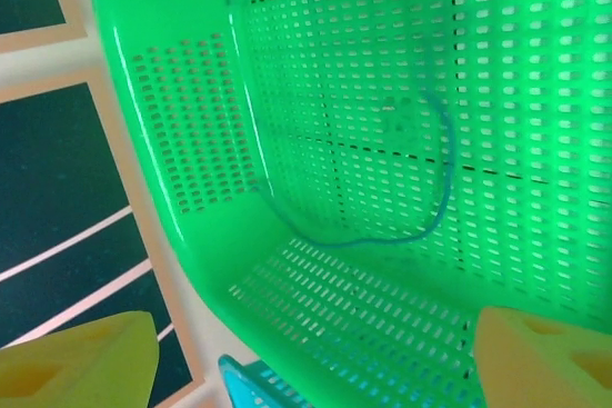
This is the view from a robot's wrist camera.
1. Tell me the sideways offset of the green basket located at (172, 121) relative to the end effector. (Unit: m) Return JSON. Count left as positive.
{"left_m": 0.104}
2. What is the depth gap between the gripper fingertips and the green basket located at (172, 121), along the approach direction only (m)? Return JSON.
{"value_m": 0.249}
